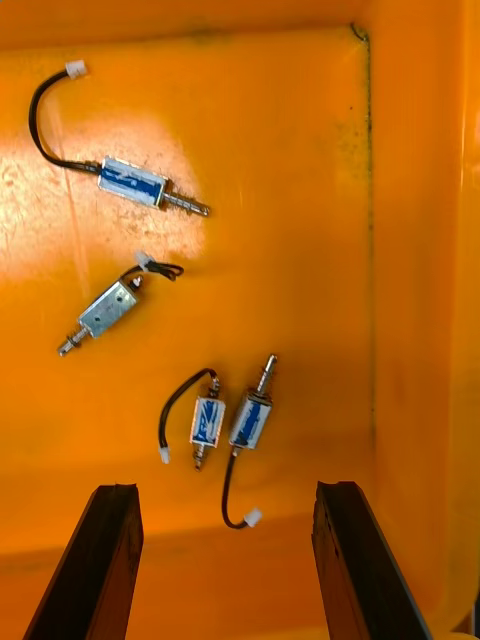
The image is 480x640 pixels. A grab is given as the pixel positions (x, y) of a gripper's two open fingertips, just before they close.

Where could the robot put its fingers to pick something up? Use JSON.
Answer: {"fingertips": [[209, 484], [267, 496]]}

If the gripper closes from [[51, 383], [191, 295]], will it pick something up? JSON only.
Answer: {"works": false, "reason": "slips"}

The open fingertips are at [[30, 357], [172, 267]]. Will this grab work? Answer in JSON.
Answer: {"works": true}

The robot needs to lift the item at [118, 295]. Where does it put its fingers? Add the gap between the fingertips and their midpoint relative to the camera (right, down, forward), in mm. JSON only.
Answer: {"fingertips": [[76, 289], [128, 338]], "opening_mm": 37, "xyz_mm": [-67, 2, 205]}

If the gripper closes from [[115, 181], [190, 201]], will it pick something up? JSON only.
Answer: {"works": false, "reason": "too_narrow"}

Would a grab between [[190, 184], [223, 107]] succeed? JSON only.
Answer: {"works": false, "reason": "misses"}

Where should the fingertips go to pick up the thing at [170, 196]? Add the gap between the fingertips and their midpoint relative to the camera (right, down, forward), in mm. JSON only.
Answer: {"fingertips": [[108, 215], [131, 140]], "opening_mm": 38, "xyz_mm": [-54, -65, 192]}

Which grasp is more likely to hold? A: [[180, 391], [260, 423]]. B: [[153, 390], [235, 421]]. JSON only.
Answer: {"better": "B", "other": "finger_hits_object"}

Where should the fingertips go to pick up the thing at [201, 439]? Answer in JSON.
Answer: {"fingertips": [[141, 413], [239, 428]]}

